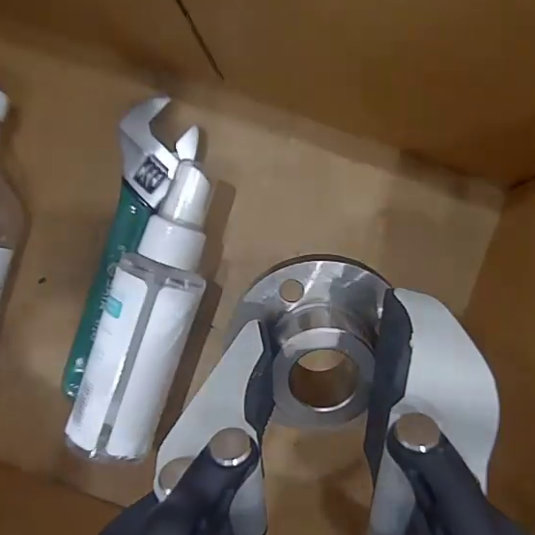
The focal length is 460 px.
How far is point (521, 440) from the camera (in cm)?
13.1
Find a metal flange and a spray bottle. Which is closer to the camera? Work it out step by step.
Metal flange: pixel (309, 289), depth ≈ 13.5 cm
Spray bottle: pixel (143, 323), depth ≈ 19.5 cm
Compare the depths: 13.5 < 19.5
Closer: metal flange
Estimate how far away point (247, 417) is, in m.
0.099
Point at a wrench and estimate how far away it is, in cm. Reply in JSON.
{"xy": [147, 130], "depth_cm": 21.0}
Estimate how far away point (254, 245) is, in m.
0.224
